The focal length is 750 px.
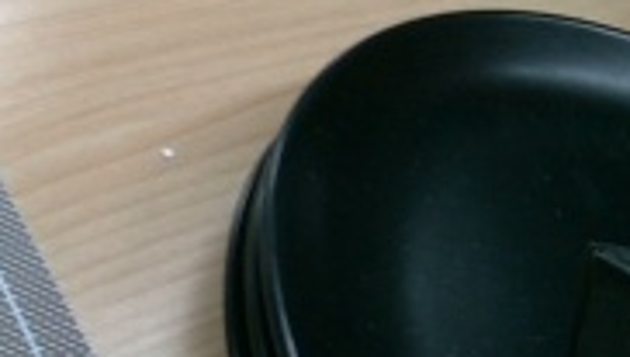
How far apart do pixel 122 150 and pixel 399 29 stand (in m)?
0.09

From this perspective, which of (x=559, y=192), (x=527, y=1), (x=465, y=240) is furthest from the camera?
(x=527, y=1)

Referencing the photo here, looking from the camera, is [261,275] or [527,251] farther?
[527,251]

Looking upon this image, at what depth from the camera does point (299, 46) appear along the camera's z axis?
282mm

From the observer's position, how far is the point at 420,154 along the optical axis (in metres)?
0.22

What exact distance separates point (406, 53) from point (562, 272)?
0.245ft

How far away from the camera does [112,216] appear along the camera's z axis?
20.4 cm

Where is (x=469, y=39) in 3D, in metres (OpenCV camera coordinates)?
(0.044, -0.041, 0.240)

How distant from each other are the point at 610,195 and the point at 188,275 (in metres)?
0.13

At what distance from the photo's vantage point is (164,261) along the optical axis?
0.658 ft

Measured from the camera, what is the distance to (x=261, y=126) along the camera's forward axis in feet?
0.81

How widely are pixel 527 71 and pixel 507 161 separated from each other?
0.03 meters

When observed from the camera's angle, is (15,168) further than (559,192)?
No

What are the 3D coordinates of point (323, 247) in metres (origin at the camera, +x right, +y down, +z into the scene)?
(0.001, 0.017, 0.182)

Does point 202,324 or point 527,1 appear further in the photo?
point 527,1

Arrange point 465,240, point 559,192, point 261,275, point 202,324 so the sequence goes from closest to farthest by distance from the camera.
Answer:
point 261,275
point 202,324
point 465,240
point 559,192

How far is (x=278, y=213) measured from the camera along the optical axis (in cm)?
17.0

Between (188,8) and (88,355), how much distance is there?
0.480ft

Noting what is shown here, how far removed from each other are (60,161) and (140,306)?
5.2cm

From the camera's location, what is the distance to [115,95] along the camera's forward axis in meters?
0.23

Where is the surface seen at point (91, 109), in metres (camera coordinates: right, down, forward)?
(-0.070, -0.022, 0.228)

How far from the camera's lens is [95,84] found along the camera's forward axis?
235mm

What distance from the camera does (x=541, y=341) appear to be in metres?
0.20
